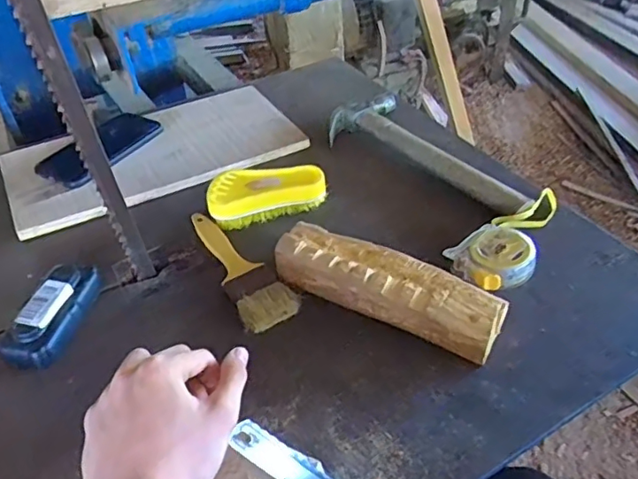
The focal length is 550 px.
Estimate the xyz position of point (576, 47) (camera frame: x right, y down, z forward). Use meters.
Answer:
(1.067, -0.795, 2.285)

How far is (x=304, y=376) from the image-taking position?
451mm

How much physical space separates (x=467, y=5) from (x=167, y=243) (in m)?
1.933

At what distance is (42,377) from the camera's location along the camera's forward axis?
0.458m

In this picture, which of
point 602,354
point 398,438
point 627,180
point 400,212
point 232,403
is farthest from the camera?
point 627,180

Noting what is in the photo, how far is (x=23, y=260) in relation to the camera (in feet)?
1.845

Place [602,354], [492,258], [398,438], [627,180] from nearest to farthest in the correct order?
[398,438] < [602,354] < [492,258] < [627,180]

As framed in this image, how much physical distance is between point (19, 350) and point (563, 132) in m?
1.948

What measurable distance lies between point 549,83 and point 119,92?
1786 mm

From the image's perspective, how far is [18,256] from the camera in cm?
56.7

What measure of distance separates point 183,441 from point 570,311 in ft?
1.126

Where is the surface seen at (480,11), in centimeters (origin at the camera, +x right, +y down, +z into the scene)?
(66.6, -93.9, 227.1)

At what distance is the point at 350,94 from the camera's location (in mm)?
784

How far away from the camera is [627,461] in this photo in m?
1.128

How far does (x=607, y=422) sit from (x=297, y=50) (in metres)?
1.116

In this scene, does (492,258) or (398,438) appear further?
(492,258)

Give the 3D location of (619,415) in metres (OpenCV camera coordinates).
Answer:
(0.654, 0.383, 1.202)

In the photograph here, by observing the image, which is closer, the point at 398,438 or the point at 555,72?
the point at 398,438

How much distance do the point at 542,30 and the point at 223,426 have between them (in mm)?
2485

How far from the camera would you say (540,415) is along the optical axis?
416 mm

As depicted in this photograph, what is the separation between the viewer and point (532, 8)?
239.4 cm

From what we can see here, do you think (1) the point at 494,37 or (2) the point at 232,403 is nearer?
(2) the point at 232,403

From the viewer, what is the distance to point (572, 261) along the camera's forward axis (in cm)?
53.3
